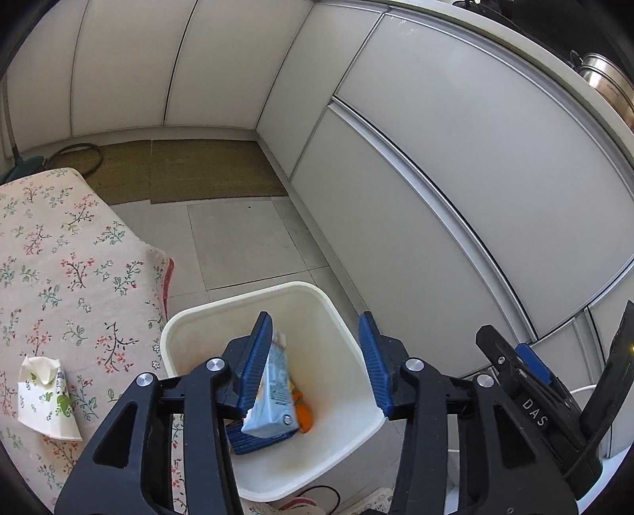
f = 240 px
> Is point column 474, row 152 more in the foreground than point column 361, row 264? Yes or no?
yes
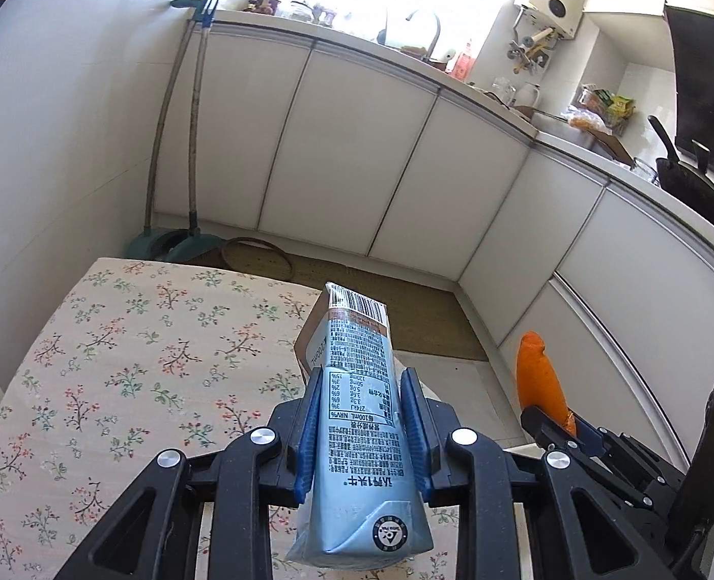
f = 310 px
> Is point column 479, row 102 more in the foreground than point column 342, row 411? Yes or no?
no
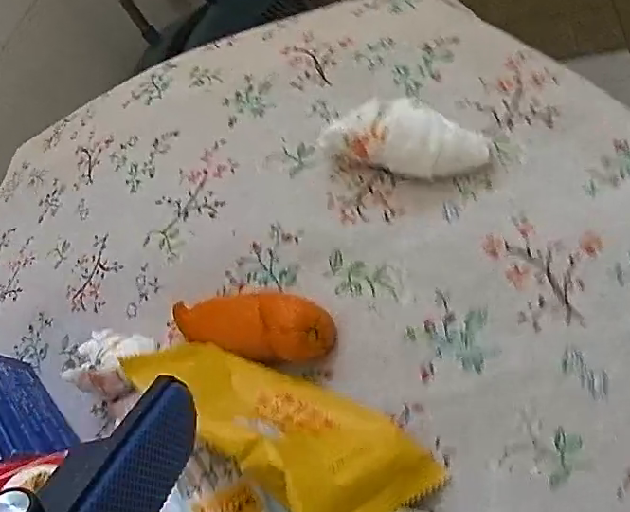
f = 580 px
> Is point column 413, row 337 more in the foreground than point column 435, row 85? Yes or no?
yes
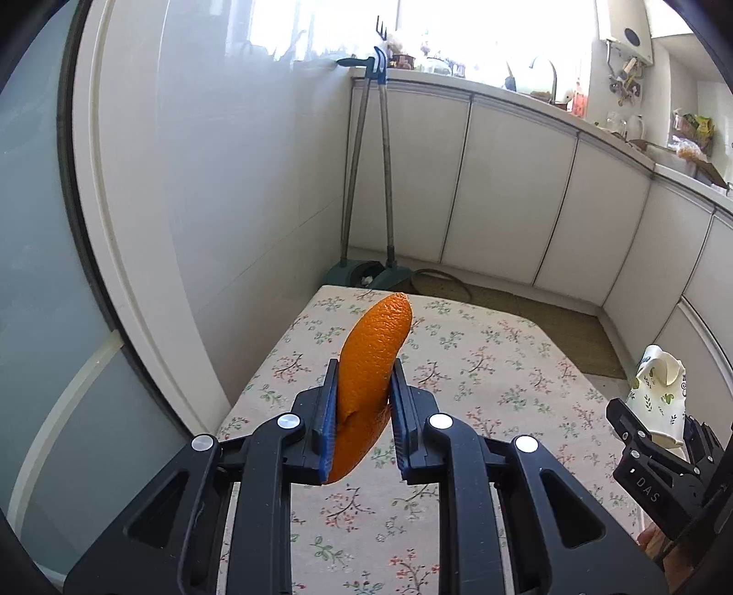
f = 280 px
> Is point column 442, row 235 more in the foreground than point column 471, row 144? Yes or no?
no
